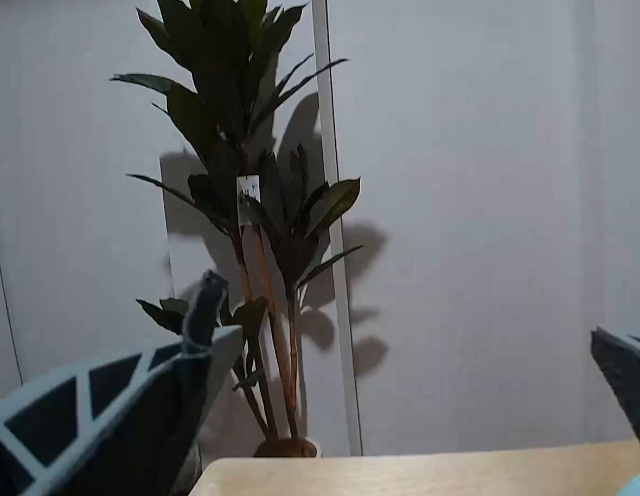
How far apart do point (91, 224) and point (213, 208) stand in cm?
65.3

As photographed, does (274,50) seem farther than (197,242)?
No

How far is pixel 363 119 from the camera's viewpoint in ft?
5.427

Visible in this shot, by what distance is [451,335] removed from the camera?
5.750 ft

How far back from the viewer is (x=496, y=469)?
1.906ft

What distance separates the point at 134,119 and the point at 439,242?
1.065 m

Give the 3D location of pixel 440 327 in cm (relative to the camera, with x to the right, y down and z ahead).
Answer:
(38.9, 27.4, 175.5)

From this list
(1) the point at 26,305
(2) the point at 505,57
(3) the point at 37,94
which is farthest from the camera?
(1) the point at 26,305

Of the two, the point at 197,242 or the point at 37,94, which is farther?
the point at 37,94

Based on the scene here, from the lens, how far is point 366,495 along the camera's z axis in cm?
58.0

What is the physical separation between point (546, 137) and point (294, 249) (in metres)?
0.850

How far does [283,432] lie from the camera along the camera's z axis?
1724 mm

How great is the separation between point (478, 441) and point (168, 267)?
3.985 ft

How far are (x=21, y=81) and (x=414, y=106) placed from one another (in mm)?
1347

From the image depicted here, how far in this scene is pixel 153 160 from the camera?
1.773 metres

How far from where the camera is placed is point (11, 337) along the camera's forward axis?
2.063 m

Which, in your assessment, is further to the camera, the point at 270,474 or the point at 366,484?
the point at 270,474

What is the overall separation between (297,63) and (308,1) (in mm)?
176

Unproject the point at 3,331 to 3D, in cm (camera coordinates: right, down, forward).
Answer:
(-116.6, 31.5, 201.8)

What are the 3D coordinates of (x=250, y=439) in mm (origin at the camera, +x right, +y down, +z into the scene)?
(-228, 608, 1753)

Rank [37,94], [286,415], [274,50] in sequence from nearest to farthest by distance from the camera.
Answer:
[274,50]
[286,415]
[37,94]

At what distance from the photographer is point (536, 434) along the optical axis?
1.776 meters

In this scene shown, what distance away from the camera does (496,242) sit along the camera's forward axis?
5.411 ft
